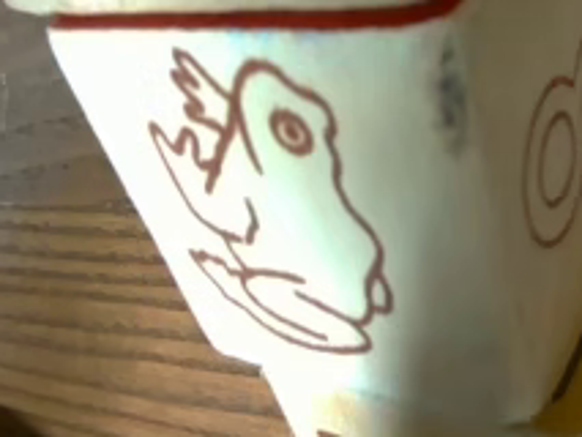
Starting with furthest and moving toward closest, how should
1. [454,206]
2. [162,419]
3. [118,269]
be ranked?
1. [162,419]
2. [118,269]
3. [454,206]

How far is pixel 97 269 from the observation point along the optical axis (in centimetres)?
14.8

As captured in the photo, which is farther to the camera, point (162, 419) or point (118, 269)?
point (162, 419)

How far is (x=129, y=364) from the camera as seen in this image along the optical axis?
16.6 centimetres

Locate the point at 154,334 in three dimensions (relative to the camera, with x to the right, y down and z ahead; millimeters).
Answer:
(-23, 20, 152)

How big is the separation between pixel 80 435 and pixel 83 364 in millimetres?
37

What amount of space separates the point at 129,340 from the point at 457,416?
0.104 m

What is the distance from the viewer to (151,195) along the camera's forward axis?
0.064 m

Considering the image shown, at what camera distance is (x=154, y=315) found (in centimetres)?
14.7

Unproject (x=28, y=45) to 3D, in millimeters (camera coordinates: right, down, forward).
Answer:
(-33, -22, 118)

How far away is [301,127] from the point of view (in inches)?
2.01

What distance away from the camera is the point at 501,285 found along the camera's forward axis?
0.053m

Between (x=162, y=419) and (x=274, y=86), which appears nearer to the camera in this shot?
(x=274, y=86)

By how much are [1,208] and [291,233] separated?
0.106m

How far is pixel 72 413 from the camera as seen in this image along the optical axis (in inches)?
7.85

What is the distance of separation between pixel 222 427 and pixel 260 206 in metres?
0.112

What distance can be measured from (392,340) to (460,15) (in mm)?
25

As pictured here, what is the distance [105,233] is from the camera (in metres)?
0.139

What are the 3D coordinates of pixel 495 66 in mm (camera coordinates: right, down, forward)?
(11, -8, 47)

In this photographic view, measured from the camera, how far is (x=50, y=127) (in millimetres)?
128

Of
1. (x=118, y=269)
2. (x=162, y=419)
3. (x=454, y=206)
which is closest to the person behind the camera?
(x=454, y=206)

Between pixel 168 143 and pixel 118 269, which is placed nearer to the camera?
pixel 168 143

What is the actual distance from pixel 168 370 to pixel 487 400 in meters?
0.106
